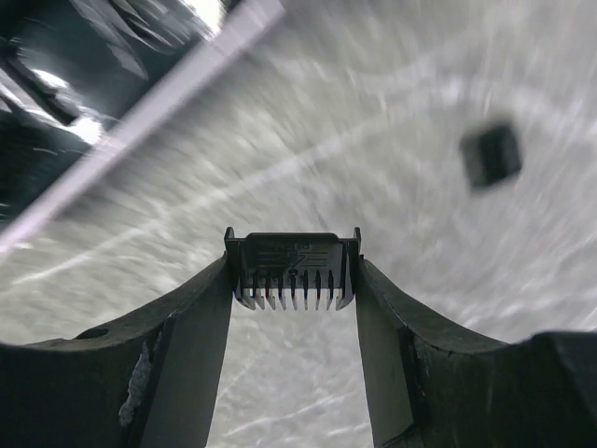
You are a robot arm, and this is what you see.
the spot at pixel <348, 129> vs the spot at pixel <398, 335> farther	spot at pixel <348, 129>
the spot at pixel <457, 34> depth from viewpoint (inches)	10
the spot at pixel <565, 105> range from camera (inches)	11
distant one of the spot at pixel <117, 407>, the spot at pixel <509, 142>	spot at pixel <509, 142>
the spot at pixel <281, 172> camera depth (inches)	11
